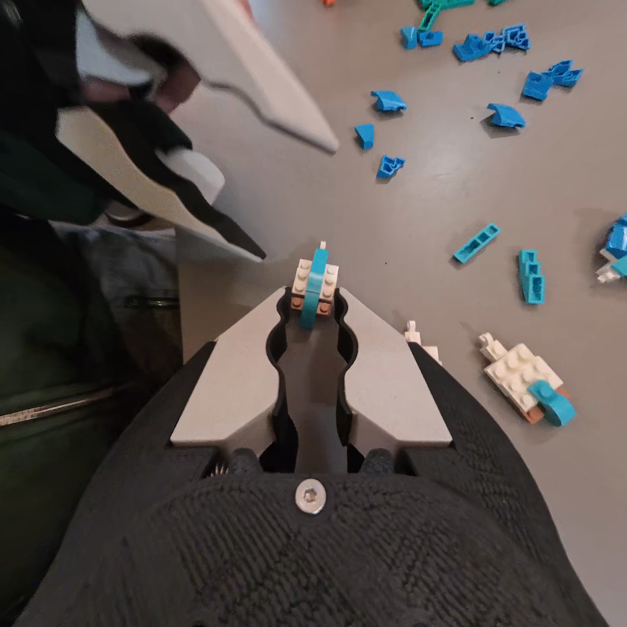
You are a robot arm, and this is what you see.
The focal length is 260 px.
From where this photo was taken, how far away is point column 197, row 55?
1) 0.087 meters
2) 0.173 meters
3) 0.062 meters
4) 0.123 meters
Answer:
1
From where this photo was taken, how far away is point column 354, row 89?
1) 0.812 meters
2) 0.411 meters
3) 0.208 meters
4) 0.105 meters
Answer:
3
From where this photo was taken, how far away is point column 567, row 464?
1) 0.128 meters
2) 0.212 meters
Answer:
1
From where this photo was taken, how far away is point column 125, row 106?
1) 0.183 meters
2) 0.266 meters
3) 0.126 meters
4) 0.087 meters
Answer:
3
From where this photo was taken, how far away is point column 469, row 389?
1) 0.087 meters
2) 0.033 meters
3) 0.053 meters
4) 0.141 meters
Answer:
4
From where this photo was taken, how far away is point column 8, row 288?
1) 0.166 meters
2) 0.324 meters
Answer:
1
